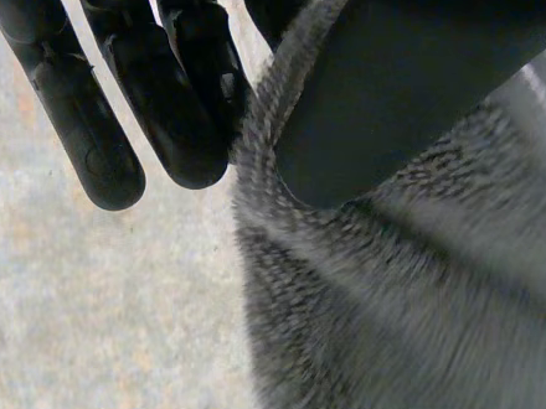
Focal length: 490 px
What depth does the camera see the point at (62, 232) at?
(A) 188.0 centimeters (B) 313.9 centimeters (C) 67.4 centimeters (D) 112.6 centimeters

(C)

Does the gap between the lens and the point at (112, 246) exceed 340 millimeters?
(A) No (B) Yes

(B)

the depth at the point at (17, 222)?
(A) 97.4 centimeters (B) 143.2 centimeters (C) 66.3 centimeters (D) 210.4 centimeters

(C)

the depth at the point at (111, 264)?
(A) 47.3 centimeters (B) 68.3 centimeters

(B)

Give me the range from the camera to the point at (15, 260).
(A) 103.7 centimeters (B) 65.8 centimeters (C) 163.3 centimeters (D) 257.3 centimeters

(B)

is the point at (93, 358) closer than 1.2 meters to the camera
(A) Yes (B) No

(A)

